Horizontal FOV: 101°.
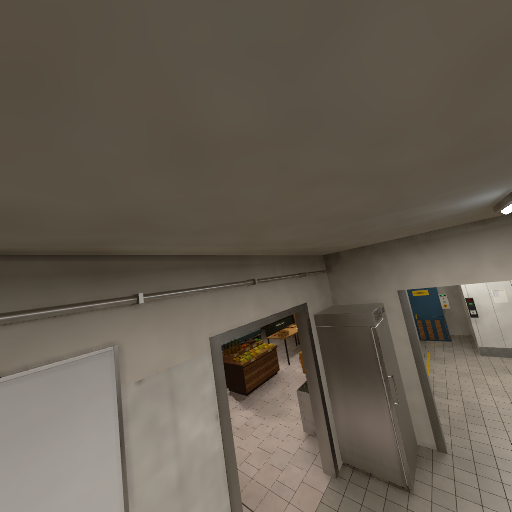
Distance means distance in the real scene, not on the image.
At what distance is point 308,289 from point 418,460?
2557 millimetres

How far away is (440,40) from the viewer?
330 mm

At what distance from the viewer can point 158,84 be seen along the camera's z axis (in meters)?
0.327

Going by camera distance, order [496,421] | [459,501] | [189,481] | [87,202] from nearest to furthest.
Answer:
[87,202], [189,481], [459,501], [496,421]

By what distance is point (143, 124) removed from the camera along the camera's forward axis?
1.300 feet

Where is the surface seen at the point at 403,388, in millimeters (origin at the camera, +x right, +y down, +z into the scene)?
(2072, 1861, 2928)

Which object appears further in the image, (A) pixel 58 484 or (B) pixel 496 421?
(B) pixel 496 421

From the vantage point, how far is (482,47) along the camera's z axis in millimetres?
353

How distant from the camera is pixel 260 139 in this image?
490 millimetres

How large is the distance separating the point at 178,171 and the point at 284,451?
13.806 feet

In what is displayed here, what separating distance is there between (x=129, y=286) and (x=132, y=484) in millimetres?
1109

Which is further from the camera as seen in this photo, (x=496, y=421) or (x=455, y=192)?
(x=496, y=421)

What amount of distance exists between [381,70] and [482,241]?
3.323 meters

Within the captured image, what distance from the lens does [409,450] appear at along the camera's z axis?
251.5 cm

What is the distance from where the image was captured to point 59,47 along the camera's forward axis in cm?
26.3

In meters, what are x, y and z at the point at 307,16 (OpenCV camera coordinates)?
(0.067, -0.313, 0.272)

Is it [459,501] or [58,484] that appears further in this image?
[459,501]

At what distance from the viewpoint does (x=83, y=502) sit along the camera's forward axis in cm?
101.2

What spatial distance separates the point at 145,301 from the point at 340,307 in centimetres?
288.0

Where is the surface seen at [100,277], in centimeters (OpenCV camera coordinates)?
(-94.1, 13.0, 126.2)

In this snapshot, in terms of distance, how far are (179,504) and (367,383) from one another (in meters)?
2.288

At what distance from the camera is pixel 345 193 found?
924mm

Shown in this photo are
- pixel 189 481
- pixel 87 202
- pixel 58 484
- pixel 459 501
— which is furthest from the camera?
pixel 459 501
